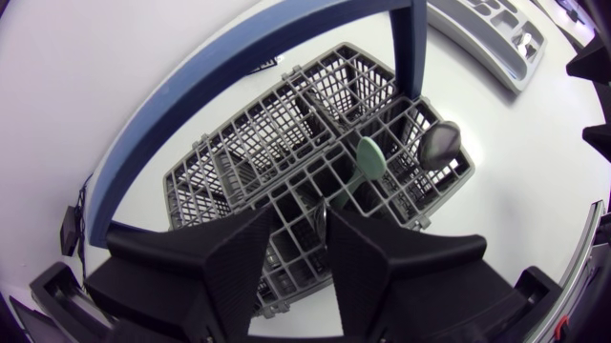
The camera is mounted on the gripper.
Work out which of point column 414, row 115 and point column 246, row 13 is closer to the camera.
point column 414, row 115

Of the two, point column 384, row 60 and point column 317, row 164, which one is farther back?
point column 384, row 60

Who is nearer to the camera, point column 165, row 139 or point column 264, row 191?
point column 165, row 139

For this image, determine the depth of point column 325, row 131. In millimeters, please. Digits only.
146

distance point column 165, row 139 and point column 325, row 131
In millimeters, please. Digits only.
106

